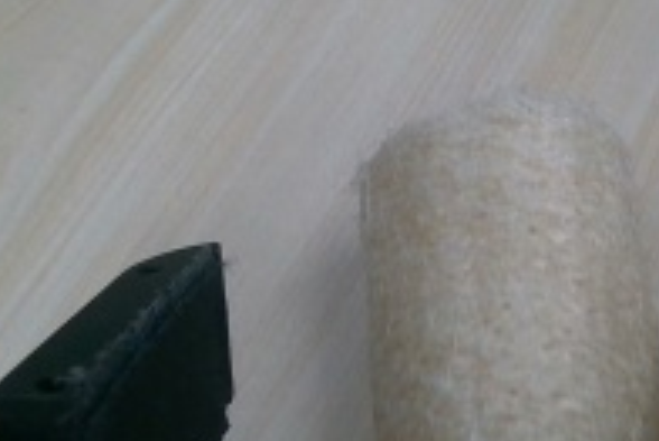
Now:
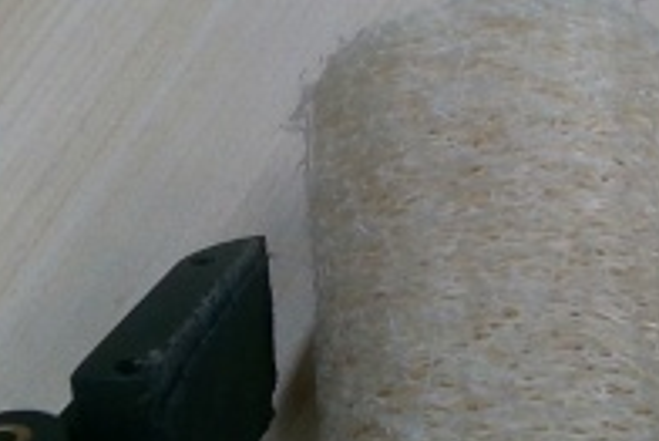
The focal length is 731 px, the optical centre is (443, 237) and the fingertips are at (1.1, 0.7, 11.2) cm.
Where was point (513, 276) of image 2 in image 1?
[507, 285]
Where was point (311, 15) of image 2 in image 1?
[353, 109]
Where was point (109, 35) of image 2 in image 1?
[198, 124]
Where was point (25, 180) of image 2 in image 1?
[134, 233]
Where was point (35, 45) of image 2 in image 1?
[141, 131]
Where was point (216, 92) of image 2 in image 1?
[282, 166]
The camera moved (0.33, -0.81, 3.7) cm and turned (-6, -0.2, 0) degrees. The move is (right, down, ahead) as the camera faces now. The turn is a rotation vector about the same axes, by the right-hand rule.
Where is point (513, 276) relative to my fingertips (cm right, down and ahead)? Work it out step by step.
In image 1: (507, 285)
Lens distortion: small
Corrected for the turn = (507, 285) rotated by (6, 0.2, 0) degrees = (509, 208)
Disparity in y = 208 - 276 = -68 px
Pixels from centre = 208 - 237 = -29 px
Depth = (focal length * move down - pixels from centre * move ahead) / disparity = (731 * (-0.81) - (-29) * 3.7) / (-68) = (-592.11 - (-107.3)) / (-68) = -484.81 / (-68) = 7.1 cm
Right of the camera = (x - centre x) * depth / focal length = (513 - 443) * 7.1 / 731 = 0.7 cm
Down from the camera = (y - centre y) * depth / focal length = (276 - 237) * 7.1 / 731 = 0.4 cm
From the fingertips = (right, down, depth) - fingertips = (0.7, 0.4, 7.1) - (1.1, 0.7, 11.2) = (-0.4, -0.3, -4.1) cm
Between the fingers? maybe
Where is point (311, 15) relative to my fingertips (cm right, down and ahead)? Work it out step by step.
In image 1: (353, 109)
Lens distortion: small
Corrected for the turn = (353, 109) rotated by (6, 0.2, 0) degrees = (353, 28)
Disparity in x = 353 - 311 = 42 px
Pixels from centre = 353 - 443 = -90 px
Depth = (focal length * move right - pixels from centre * move ahead) / disparity = (731 * 0.33 - (-90) * 3.7) / 42 = (241.23 - (-333)) / 42 = 574.23 / 42 = 13.7 cm
Right of the camera = (x - centre x) * depth / focal length = (311 - 443) * 13.7 / 731 = -2.5 cm
Down from the camera = (y - centre y) * depth / focal length = (15 - 237) * 13.7 / 731 = -4.2 cm
From the fingertips = (right, down, depth) - fingertips = (-2.5, -4.2, 13.7) - (1.1, 0.7, 11.2) = (-3.6, -4.9, 2.5) cm
Between the fingers? no
